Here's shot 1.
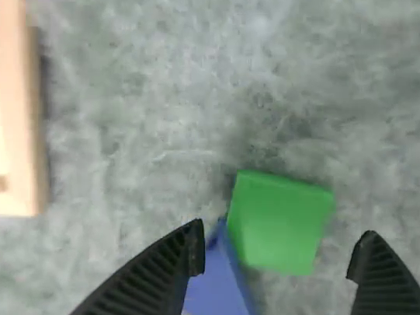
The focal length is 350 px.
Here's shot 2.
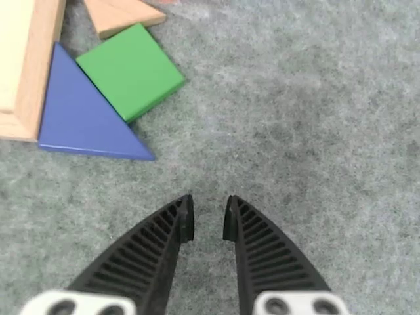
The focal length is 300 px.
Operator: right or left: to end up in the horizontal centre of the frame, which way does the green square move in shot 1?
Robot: left
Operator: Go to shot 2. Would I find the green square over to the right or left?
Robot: left
